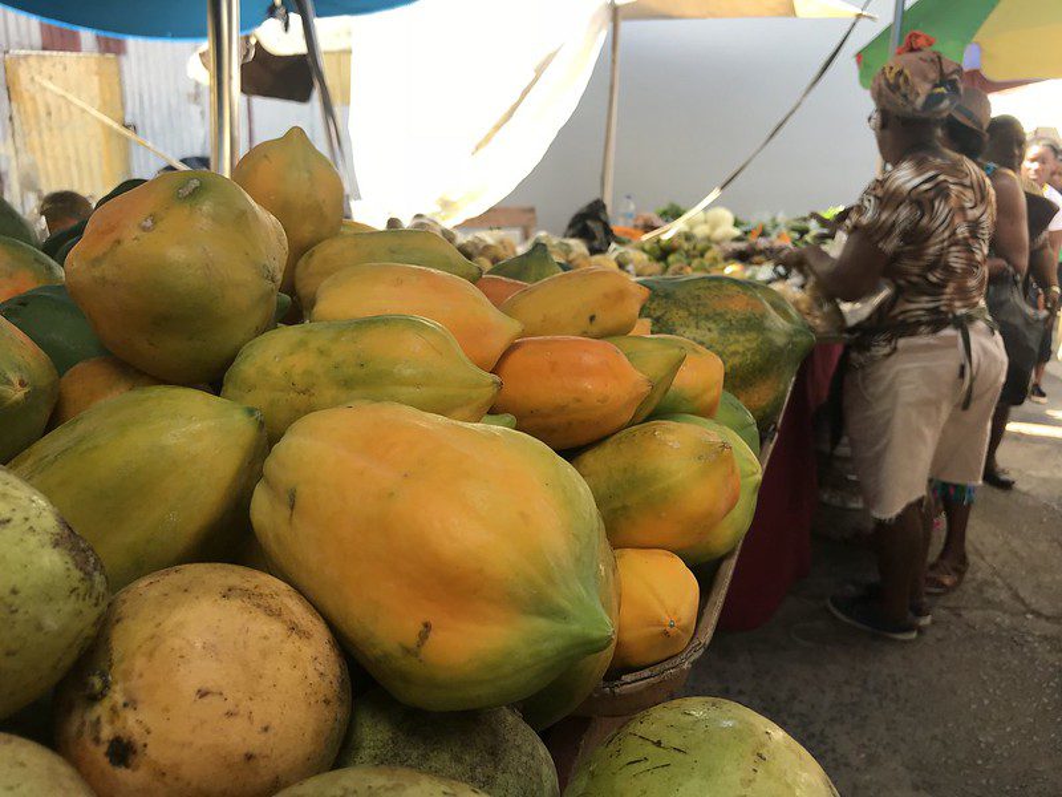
Can u tell how long the green papaya @ column 357, row 369 is
In millimeters, please.
=> 237
How far is the green papaya @ column 357, row 369 from me, looking through this camera (millimeters)?
=> 1034
